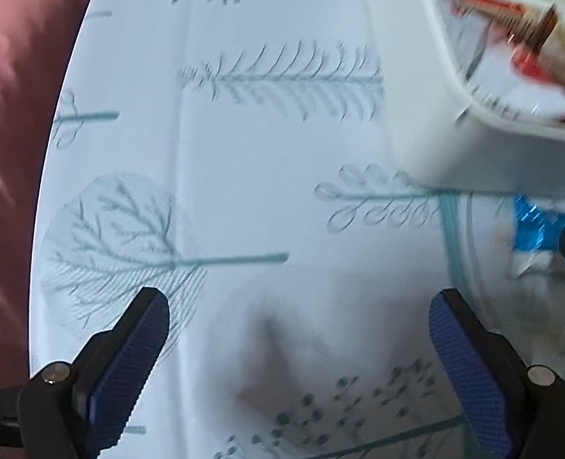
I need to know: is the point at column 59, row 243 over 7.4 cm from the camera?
yes
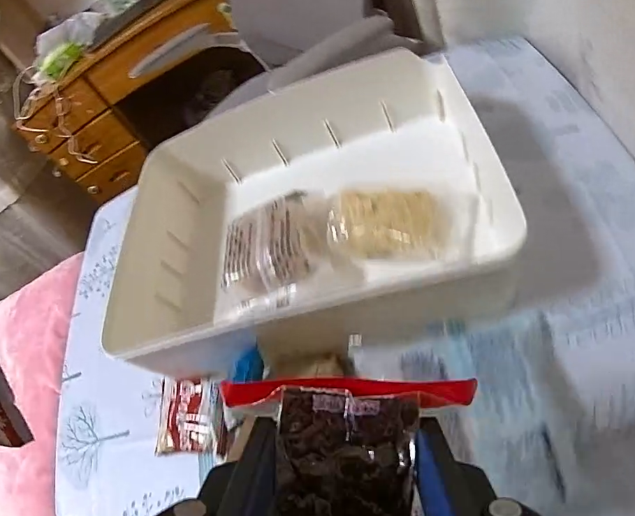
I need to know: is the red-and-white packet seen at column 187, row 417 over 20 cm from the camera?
yes
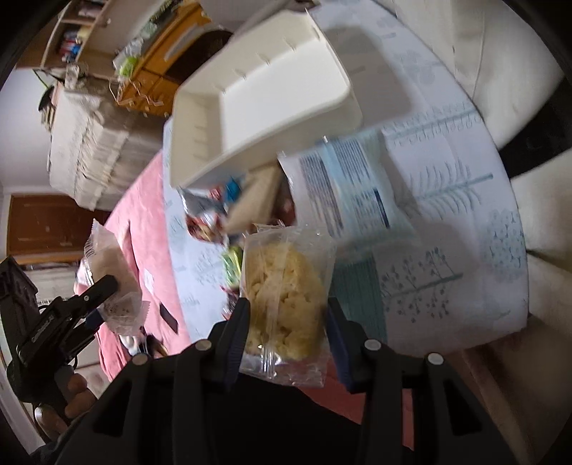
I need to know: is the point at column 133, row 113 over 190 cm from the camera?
no
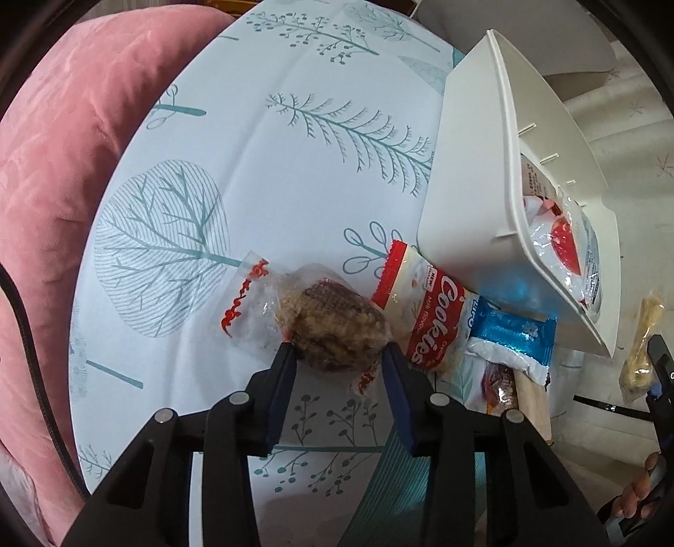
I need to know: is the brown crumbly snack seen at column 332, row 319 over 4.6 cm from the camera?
yes
